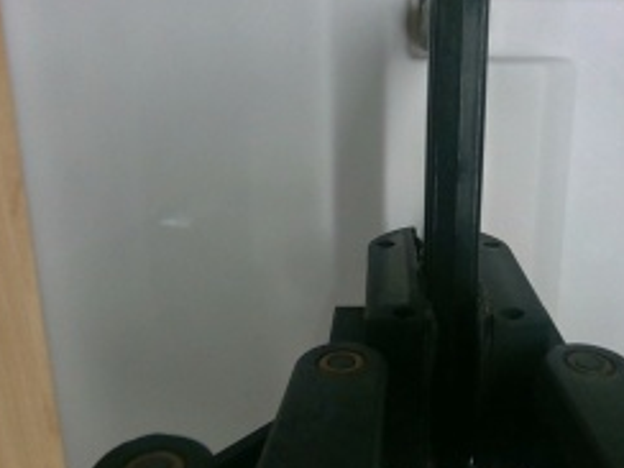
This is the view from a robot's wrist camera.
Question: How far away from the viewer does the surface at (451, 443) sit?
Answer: 3.2 in

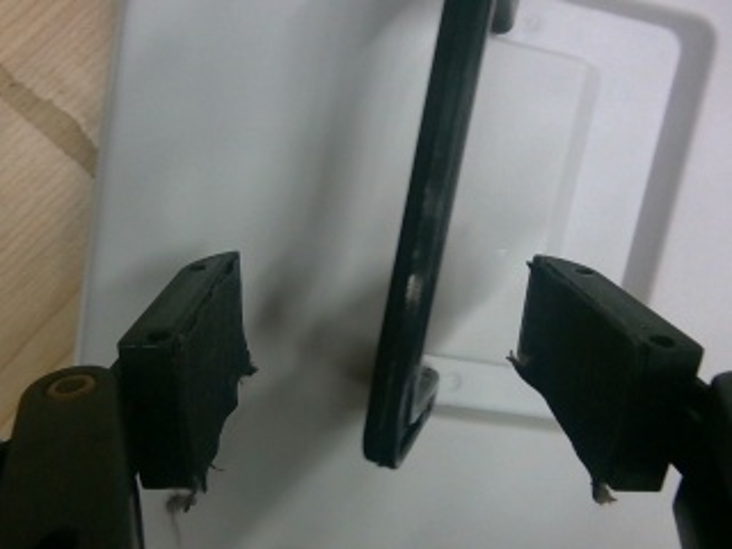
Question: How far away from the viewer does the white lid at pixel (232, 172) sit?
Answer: 4.8 in

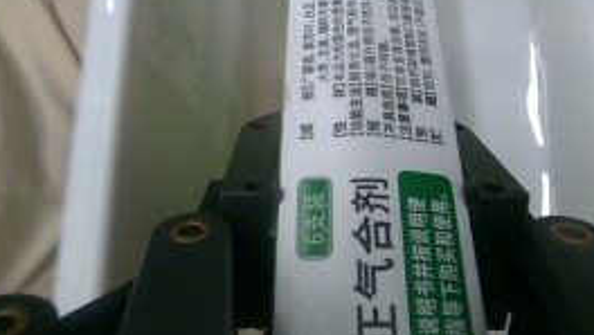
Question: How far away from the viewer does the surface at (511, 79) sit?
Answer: 7.8 in

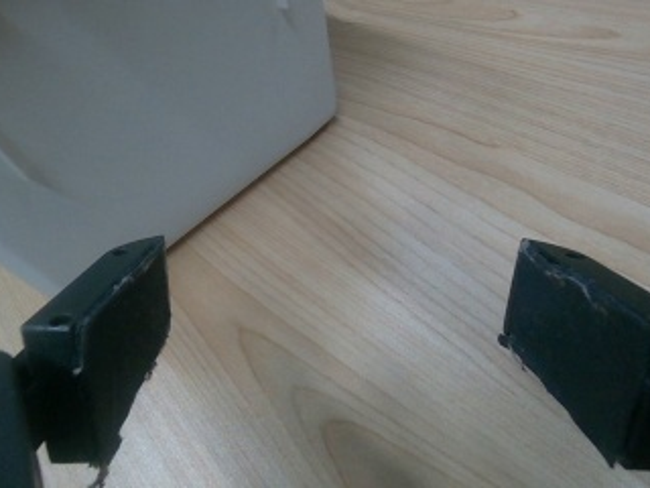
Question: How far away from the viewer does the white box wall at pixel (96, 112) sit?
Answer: 5.1 in

